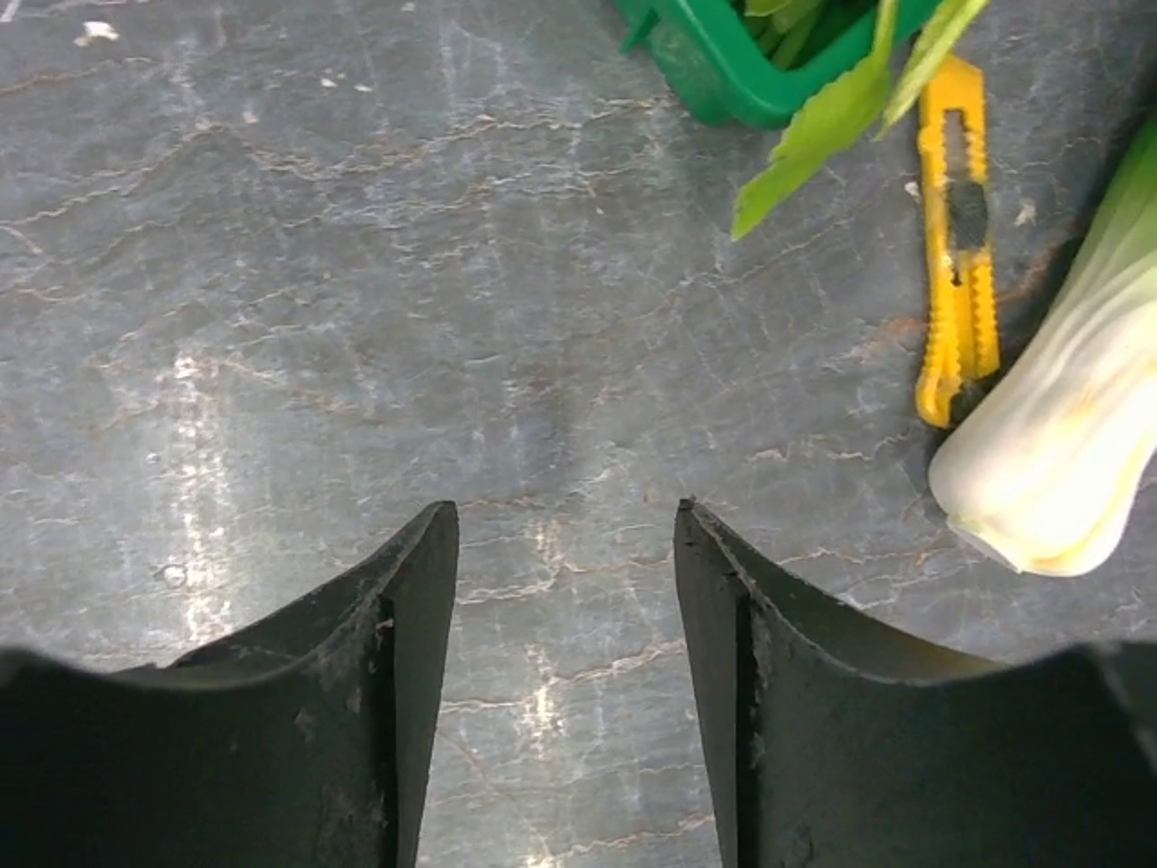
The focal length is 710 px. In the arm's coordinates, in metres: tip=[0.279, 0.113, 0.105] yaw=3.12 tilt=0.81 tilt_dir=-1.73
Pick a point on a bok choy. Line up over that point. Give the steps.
Bok choy: at (1067, 434)
Going straight down, the gripper lands at: (525, 467)
Error right in the image ≈ 0.168 m
Error up in the image ≈ 0.012 m
Image right, in the arm's axes = (cos(yaw), sin(yaw)) = (cos(3.12), sin(3.12)) = (-1.000, 0.022)
Image up, in the arm's axes = (-sin(yaw), cos(yaw)) = (-0.022, -1.000)
Move = error right · image right + error up · image up = 0.168 · (-1.000, 0.022) + 0.012 · (-0.022, -1.000) = (-0.168, -0.008) m
Goal = tip + move = (0.279, 0.113) + (-0.168, -0.008) = (0.111, 0.105) m
Distance to move = √((-0.168)² + (-0.008)²) = 0.168 m
Lined up before the move (within 0.02 m)? 0.168 ≥ 0.02, so no
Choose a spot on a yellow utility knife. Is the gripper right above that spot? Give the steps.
Yellow utility knife: at (959, 235)
Going straight down, the gripper lands at: (525, 467)
Error right in the image ≈ 0.151 m
Error up in the image ≈ 0.079 m
Image right, in the arm's axes = (cos(yaw), sin(yaw)) = (cos(3.12), sin(3.12)) = (-1.000, 0.022)
Image up, in the arm's axes = (-sin(yaw), cos(yaw)) = (-0.022, -1.000)
Move = error right · image right + error up · image up = 0.151 · (-1.000, 0.022) + 0.079 · (-0.022, -1.000) = (-0.153, -0.076) m
Goal = tip + move = (0.279, 0.113) + (-0.153, -0.076) = (0.126, 0.037) m
Distance to move = √((-0.153)² + (-0.076)²) = 0.171 m
Lined up (within 0.02 m)? 0.171 ≥ 0.02, so no
